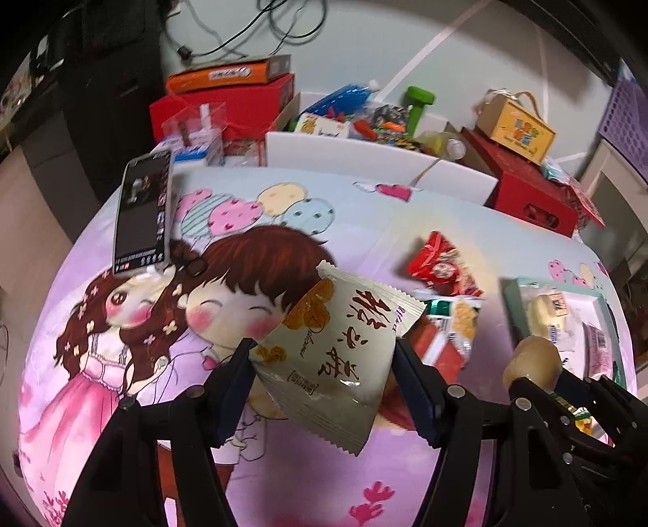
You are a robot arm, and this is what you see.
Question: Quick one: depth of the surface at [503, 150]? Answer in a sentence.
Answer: The photo places the surface at [503, 150] at a depth of 0.456 meters.

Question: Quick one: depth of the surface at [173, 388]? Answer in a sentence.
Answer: The photo places the surface at [173, 388] at a depth of 0.160 meters.

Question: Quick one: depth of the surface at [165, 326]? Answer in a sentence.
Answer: The photo places the surface at [165, 326] at a depth of 0.184 meters.

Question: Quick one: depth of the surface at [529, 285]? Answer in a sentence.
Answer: The photo places the surface at [529, 285] at a depth of 0.228 meters.

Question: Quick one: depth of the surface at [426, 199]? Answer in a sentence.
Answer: The photo places the surface at [426, 199] at a depth of 0.328 meters.

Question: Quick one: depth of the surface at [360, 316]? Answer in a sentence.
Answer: The photo places the surface at [360, 316] at a depth of 0.112 meters.

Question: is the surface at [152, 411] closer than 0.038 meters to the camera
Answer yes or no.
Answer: no

